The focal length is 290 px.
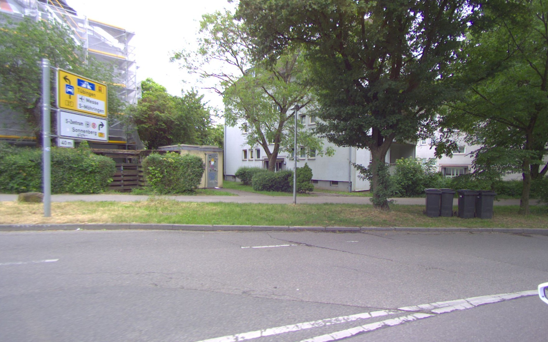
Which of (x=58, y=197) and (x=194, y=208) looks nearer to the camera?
(x=194, y=208)

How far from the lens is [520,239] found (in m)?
6.91

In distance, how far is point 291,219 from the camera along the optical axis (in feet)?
26.8

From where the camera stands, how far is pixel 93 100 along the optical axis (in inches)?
337

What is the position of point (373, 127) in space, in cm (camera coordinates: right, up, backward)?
(324, 136, -926)

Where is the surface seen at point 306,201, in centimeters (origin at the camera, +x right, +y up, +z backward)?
(141, -125, -1226)

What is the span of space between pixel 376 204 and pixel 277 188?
896 cm

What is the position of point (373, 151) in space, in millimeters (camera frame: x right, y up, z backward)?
(3256, 619, -9344)

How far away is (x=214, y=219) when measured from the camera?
771 cm

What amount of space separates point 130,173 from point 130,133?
17.8 feet

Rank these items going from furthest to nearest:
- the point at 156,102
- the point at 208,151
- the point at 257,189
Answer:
the point at 156,102 > the point at 208,151 > the point at 257,189

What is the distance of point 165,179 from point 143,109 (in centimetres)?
786

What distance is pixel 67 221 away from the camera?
7.03 m

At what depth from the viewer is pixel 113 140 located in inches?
823

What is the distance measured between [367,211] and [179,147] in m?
12.8

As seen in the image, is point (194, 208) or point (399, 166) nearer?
point (194, 208)

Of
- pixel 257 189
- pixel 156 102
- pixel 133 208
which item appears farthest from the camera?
pixel 156 102

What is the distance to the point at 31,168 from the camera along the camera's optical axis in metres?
12.8

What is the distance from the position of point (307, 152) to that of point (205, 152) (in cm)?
700

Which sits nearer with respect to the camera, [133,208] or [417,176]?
[133,208]

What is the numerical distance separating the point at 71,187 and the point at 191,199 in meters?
6.60

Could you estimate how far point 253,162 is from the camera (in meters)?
29.3

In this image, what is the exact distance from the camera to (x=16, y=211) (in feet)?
24.4
